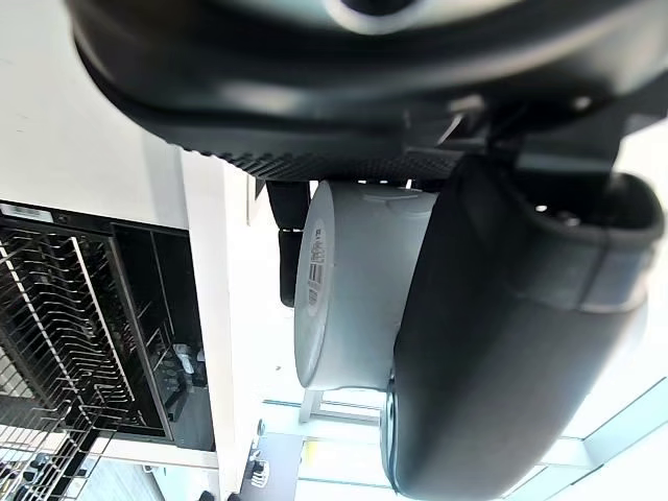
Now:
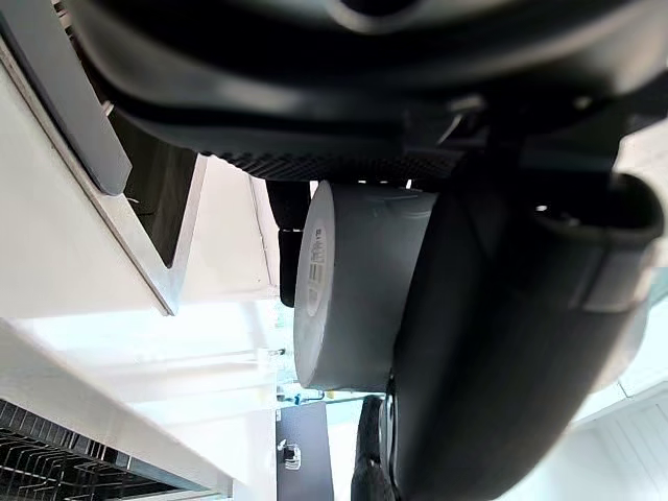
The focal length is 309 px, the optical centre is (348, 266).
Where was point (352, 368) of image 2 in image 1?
moved
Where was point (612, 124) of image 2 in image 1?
on the gripper
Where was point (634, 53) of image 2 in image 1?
on the gripper
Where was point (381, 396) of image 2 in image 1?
on the gripper
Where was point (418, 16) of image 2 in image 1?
on the gripper
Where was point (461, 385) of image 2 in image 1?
on the gripper
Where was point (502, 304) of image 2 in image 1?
on the gripper
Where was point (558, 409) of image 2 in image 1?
on the gripper
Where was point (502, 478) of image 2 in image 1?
on the gripper
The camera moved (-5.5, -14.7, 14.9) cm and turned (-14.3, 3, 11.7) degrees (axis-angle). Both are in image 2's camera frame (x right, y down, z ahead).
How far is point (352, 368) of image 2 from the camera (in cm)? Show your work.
In image 1: it moved, so can't triangulate
Depth ~ 7.6 cm
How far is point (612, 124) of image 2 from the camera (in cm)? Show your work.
In image 1: it moves with the camera, so can't triangulate
Depth ~ 4.1 cm
